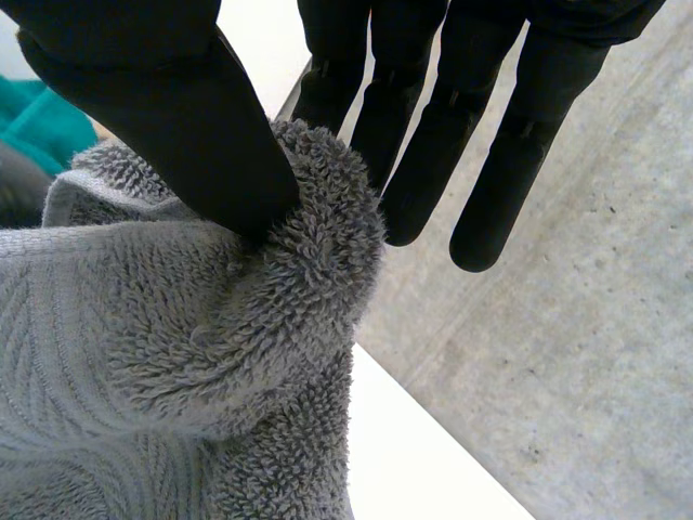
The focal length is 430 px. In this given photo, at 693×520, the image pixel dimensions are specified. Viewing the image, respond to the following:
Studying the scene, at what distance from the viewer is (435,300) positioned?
28.78 inches

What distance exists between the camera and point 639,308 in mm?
584

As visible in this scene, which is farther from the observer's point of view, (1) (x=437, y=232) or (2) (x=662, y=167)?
(1) (x=437, y=232)

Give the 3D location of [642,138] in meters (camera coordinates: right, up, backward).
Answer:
(0.425, 0.168, -0.598)

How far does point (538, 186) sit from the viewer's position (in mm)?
664

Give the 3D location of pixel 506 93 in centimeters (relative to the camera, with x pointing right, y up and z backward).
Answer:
(26.8, 26.7, -69.5)

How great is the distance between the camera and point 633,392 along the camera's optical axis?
0.578m

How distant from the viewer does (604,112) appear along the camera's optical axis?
625mm

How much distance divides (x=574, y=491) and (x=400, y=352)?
322mm

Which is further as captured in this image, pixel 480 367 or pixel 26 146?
pixel 480 367

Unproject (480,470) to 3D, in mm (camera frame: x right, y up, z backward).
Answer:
(211, -329, -650)

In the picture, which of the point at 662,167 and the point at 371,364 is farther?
the point at 371,364

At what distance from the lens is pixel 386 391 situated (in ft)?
2.270

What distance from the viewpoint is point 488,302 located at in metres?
0.687

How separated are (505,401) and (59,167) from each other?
68.2 cm

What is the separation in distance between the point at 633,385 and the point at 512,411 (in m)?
0.168

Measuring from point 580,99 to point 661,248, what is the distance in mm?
248

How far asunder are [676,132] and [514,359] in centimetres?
38.9

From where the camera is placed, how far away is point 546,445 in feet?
2.057

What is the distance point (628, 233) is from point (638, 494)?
0.354 meters

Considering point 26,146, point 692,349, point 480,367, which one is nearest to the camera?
point 26,146

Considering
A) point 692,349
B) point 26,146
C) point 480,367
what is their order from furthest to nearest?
point 480,367 > point 692,349 > point 26,146

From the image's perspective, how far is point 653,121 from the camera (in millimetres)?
594
